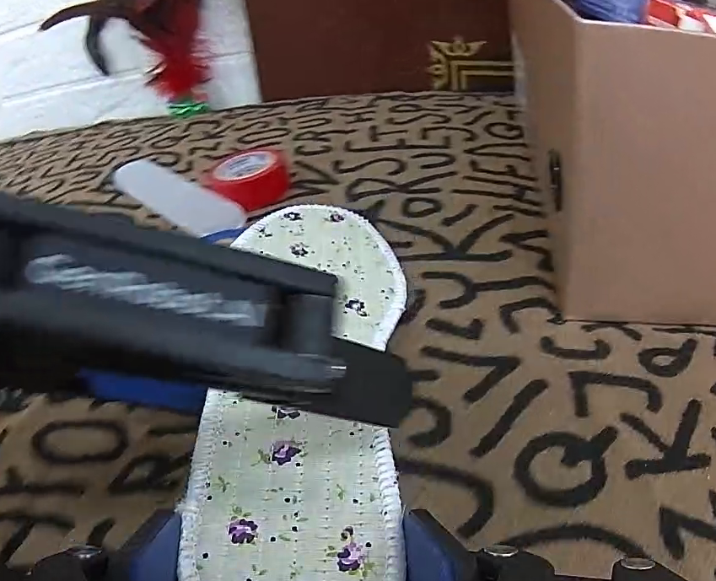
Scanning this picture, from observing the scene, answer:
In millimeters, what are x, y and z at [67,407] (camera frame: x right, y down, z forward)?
(-115, 44, 227)

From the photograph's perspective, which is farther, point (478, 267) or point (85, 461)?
point (478, 267)

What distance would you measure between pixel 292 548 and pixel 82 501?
0.102 meters

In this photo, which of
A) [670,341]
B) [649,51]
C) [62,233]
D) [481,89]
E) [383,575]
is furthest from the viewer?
[481,89]

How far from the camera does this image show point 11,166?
51.4 centimetres

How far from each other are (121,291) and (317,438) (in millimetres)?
67

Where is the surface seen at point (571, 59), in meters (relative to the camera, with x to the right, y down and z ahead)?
(0.071, -0.077, 0.191)

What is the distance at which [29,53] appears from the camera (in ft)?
1.907

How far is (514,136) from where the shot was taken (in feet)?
1.329

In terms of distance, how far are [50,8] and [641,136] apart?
0.590 metres

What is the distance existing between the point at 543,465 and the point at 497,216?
0.527 ft

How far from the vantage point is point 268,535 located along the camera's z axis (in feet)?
0.402

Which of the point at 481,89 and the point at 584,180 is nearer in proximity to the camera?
the point at 584,180

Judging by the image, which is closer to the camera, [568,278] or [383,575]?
[383,575]

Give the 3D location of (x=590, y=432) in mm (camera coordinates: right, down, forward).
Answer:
(75, 43, 189)

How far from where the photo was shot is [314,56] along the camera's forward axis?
537mm

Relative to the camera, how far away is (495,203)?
0.325 metres

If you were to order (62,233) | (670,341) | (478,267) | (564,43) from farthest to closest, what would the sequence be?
(478,267), (670,341), (564,43), (62,233)

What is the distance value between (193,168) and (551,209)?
0.247 metres

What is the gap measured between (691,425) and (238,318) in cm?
16.2

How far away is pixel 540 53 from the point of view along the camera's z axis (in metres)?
0.266

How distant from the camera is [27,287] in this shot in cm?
8.1

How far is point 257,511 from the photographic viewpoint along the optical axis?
0.415 feet
